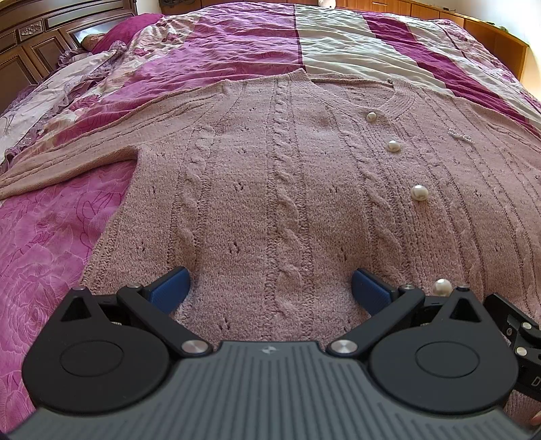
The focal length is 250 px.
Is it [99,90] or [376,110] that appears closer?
[376,110]

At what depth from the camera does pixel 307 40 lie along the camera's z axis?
60.6 centimetres

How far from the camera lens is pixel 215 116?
0.913 ft

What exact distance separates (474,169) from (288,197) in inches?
7.51

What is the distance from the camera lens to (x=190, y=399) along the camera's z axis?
0.134 feet

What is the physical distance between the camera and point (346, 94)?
1.022 feet

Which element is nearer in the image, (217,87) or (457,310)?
(457,310)

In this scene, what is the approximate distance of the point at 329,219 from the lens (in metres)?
0.164

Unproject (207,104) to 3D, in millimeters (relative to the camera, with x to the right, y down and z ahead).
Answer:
(-81, -141, 301)

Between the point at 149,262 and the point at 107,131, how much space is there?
0.277 m

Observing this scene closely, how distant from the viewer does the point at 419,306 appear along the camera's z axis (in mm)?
77

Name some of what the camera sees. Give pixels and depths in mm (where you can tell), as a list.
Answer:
- dusty-pink cable-knit cardigan [277,175]
- pillow [111,37]: 765 mm

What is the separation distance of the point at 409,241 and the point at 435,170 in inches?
3.41

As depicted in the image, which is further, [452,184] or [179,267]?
[452,184]

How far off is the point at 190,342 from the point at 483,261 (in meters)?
0.182

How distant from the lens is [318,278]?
5.51 inches

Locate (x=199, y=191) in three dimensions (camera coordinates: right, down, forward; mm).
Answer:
(-53, -16, 185)

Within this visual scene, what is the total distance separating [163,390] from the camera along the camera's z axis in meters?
0.042
